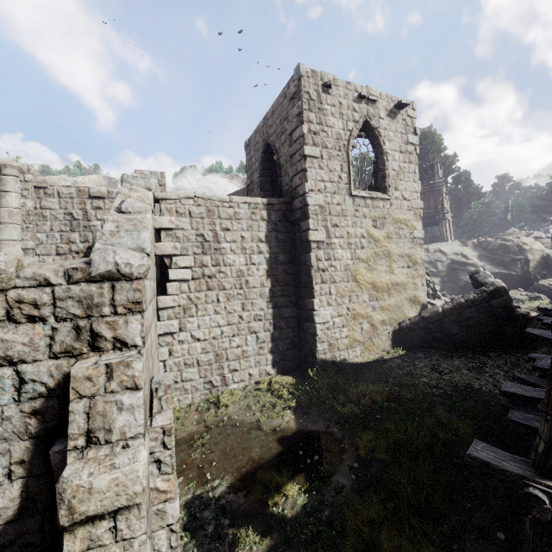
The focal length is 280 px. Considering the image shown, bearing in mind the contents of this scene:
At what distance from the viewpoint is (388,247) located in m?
11.4

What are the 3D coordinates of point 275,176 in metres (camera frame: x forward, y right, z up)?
(15.52, -0.02, 5.60)

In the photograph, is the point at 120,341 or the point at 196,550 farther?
the point at 196,550

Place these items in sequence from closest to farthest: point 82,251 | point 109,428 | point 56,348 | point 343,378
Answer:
point 109,428 < point 56,348 < point 343,378 < point 82,251

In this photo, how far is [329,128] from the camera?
10312 millimetres

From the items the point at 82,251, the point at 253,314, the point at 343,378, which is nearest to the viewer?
the point at 343,378

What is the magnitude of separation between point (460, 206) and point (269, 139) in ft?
141

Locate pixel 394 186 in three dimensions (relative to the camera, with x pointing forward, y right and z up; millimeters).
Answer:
(11672, 5015, 3775)

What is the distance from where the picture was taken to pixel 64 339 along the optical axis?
360cm

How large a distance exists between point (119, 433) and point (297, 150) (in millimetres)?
9820

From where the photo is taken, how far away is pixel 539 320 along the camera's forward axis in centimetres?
982

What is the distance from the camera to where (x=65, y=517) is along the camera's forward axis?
269cm

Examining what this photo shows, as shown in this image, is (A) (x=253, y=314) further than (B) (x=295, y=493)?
Yes

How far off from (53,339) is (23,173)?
11264mm

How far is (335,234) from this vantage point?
33.6ft

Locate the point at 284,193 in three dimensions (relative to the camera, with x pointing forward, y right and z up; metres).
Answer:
(11.34, 0.34, 3.39)

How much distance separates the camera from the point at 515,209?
4500 centimetres

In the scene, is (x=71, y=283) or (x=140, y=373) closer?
(x=140, y=373)

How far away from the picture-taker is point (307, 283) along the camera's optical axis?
396 inches

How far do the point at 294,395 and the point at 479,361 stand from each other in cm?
668

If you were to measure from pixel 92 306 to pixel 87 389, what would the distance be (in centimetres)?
107

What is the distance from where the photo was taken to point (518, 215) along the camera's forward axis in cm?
4462

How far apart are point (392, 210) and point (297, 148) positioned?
15.5 ft
